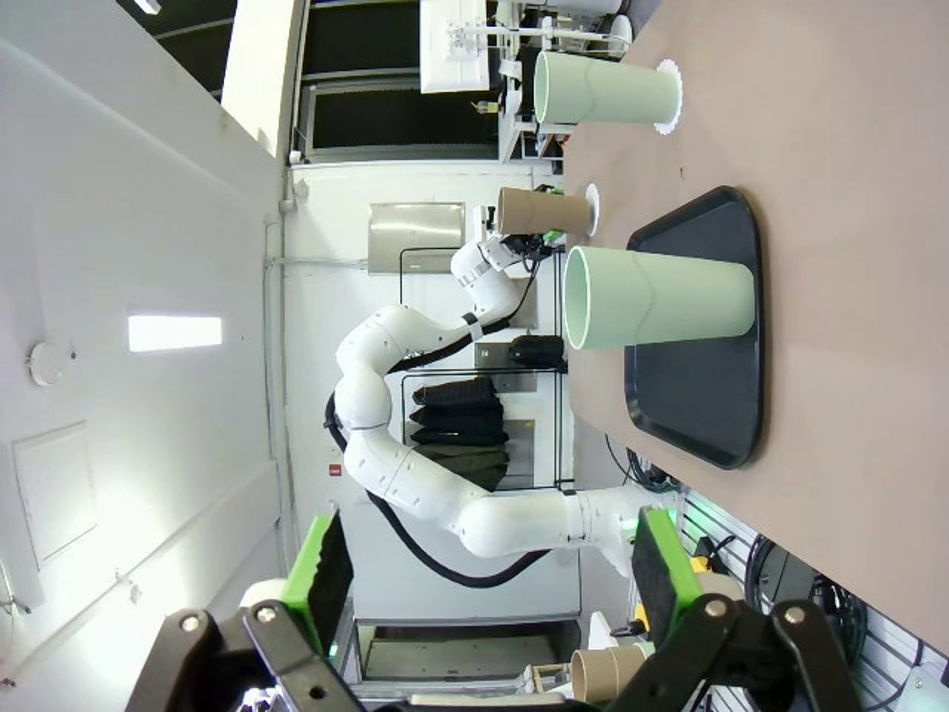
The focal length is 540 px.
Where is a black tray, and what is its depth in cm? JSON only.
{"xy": [693, 392], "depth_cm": 55.2}
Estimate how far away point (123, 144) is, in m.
2.08
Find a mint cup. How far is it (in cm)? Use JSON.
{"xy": [627, 297], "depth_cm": 39.9}
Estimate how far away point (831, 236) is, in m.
0.32
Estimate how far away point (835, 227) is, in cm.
30.9
